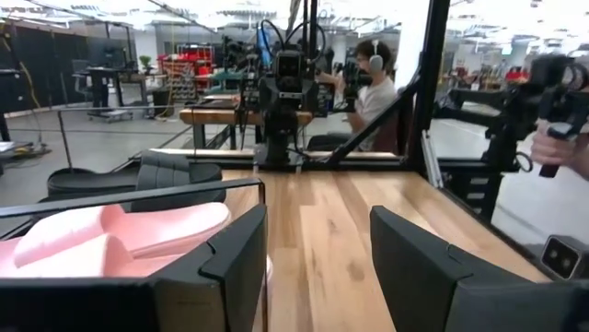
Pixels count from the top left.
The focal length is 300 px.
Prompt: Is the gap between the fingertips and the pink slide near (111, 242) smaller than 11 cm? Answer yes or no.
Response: No.

